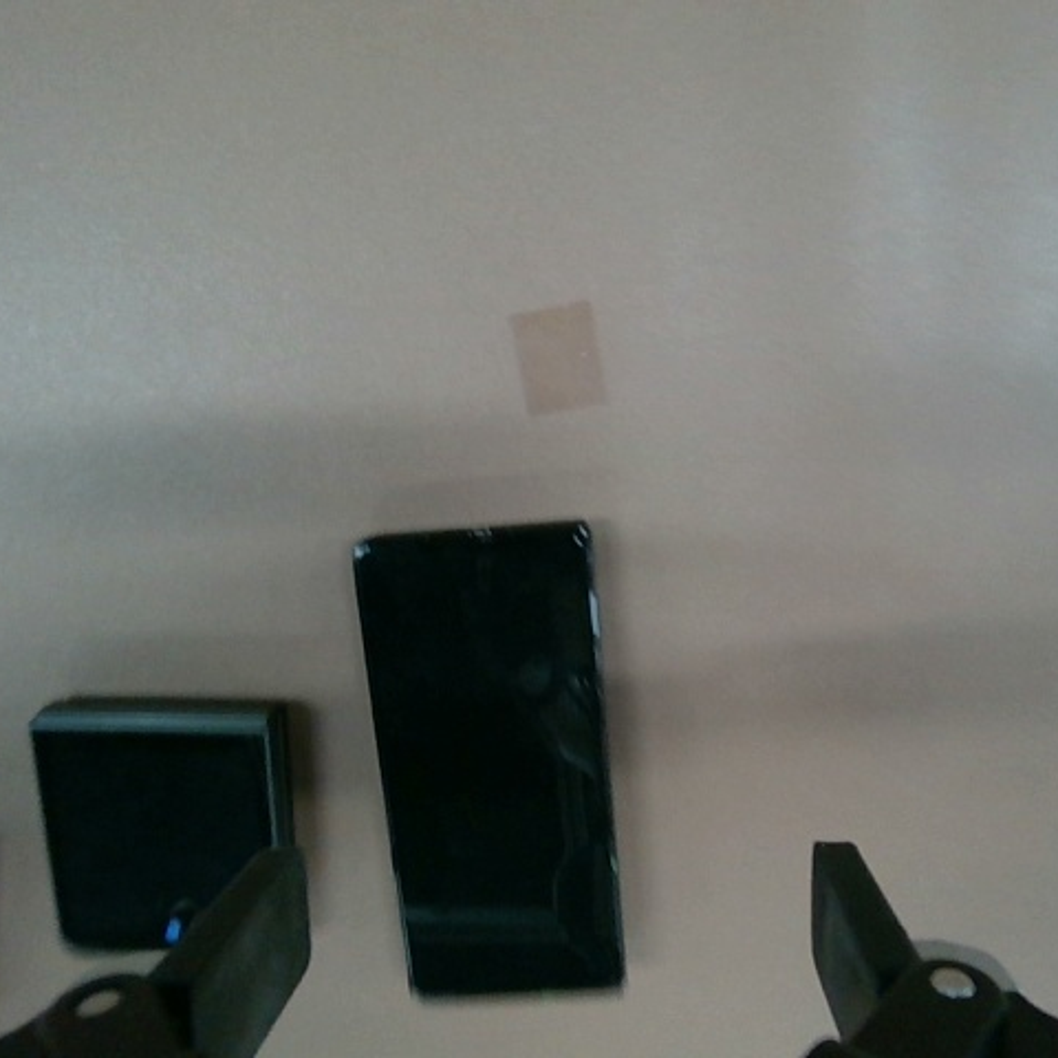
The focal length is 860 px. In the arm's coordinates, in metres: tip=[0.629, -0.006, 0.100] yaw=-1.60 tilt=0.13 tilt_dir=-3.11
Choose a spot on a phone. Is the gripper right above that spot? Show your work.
Phone: at (481, 618)
Where the gripper would land: (580, 679)
Offset right in the picture: about -0.029 m
Offset up in the picture: about 0.019 m
Picture right, in the arm's axes = (cos(yaw), sin(yaw)) = (cos(-1.60), sin(-1.60)) = (-0.029, -1.000)
Picture up, in the arm's axes = (-sin(yaw), cos(yaw)) = (1.000, -0.029)
Move = offset right * picture right + offset up * picture up = -0.029 * (-0.029, -1.000) + 0.019 * (1.000, -0.029) = (0.020, 0.028) m
New position = tip + move = (0.629, -0.006) + (0.020, 0.028) = (0.649, 0.022) m
Distance to move = sqrt(0.020^2 + 0.028^2) = 0.034 m
Lined up (within 0.02 m)? 0.034 >= 0.02, so no
